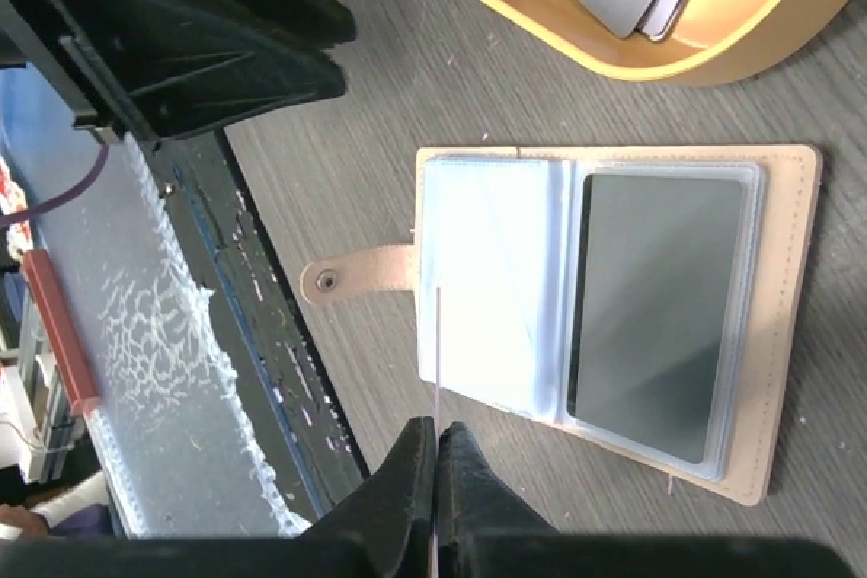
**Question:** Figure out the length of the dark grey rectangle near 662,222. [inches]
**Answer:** ~3 inches.

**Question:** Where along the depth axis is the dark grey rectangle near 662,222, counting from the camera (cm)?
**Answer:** ~19 centimeters.

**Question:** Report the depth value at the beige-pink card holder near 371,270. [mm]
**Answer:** ~284 millimeters.

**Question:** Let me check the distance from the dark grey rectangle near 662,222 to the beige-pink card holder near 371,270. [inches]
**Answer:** ~5 inches.

